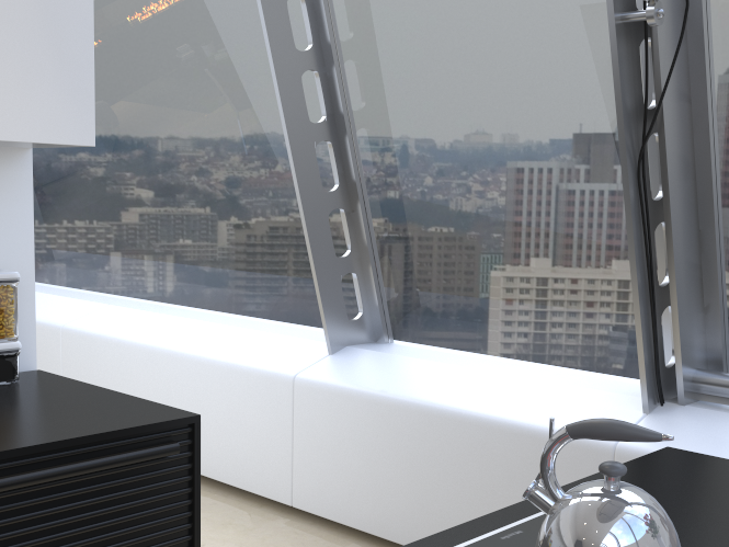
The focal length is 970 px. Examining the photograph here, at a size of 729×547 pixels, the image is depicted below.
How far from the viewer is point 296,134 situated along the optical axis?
4040 mm

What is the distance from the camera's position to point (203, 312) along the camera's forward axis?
17.8 feet

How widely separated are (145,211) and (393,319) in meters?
1.83

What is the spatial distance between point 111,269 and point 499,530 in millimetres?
4726

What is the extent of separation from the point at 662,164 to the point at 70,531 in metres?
2.00

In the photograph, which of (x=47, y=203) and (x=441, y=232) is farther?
(x=47, y=203)

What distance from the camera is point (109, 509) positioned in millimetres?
2255

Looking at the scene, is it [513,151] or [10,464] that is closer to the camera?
[10,464]

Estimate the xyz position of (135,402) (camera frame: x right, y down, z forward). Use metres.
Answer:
(-0.60, 0.34, 2.54)

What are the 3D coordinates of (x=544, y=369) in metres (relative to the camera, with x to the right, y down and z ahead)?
(0.72, 0.39, 3.85)

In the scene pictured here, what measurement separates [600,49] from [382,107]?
41.1 inches

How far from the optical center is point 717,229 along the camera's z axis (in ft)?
10.4

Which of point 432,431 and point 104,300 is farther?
point 104,300

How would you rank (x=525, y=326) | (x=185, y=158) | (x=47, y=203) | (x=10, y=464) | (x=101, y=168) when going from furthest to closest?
(x=47, y=203) > (x=101, y=168) > (x=185, y=158) > (x=525, y=326) > (x=10, y=464)

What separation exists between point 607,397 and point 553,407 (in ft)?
0.64

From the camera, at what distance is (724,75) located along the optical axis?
300cm

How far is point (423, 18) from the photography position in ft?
12.2

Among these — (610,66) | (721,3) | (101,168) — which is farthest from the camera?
(101,168)

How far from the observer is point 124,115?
5.32 meters

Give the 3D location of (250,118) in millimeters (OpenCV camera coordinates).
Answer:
(-533, -722, 4613)

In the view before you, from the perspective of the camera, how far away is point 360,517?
3903 mm

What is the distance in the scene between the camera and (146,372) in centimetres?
492

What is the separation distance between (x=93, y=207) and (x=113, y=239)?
23 centimetres
